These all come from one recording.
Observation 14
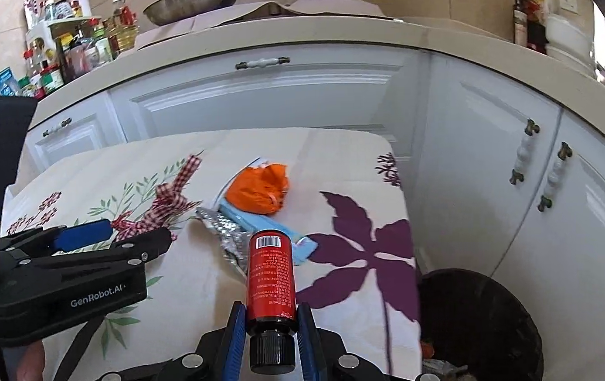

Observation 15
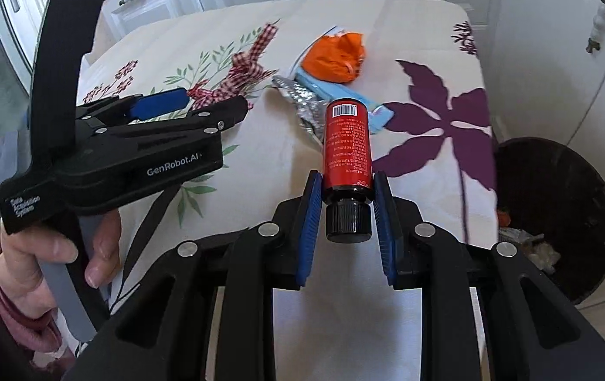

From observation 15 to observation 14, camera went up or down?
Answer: up
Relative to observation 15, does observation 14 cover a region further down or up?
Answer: up
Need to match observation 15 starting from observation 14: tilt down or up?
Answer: down
